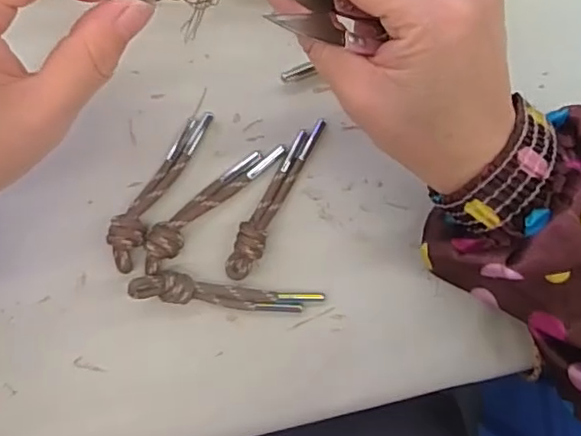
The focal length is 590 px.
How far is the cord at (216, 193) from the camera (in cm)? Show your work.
Opposite edges: (145, 273), (282, 145)
Real size ~ 9.3 cm
Size in pixels = sqrt((282 - 145)**2 + (273 - 145)**2) = 187 px
Depth = focal length * real size / size in pixels = 590 * 9.3 / 187 = 29.3 cm
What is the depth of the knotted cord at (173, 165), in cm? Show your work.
Opposite edges: (204, 112), (118, 271)
Real size ~ 8.8 cm
Size in pixels = sqrt((204 - 118)**2 + (271 - 112)**2) = 181 px
Depth = focal length * real size / size in pixels = 590 * 8.8 / 181 = 28.7 cm
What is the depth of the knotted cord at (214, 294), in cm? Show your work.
Opposite edges: (134, 278), (322, 301)
Real size ~ 9.3 cm
Size in pixels = sqrt((322 - 134)**2 + (301 - 278)**2) = 189 px
Depth = focal length * real size / size in pixels = 590 * 9.3 / 189 = 29.0 cm
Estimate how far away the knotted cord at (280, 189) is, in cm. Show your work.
Opposite edges: (321, 118), (242, 279)
Real size ~ 9.0 cm
Size in pixels = sqrt((321 - 242)**2 + (279 - 118)**2) = 179 px
Depth = focal length * real size / size in pixels = 590 * 9.0 / 179 = 29.7 cm
